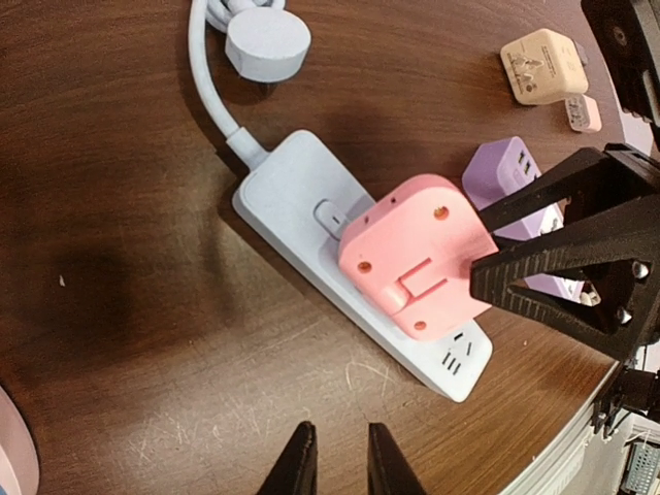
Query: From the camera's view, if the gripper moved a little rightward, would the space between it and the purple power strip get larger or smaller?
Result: smaller
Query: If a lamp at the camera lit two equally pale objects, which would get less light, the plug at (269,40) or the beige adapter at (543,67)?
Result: the beige adapter
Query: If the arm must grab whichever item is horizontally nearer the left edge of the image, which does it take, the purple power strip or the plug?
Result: the plug
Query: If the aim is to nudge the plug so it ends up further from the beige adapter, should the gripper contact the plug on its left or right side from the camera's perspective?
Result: right
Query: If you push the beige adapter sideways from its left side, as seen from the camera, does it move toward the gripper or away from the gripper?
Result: away from the gripper
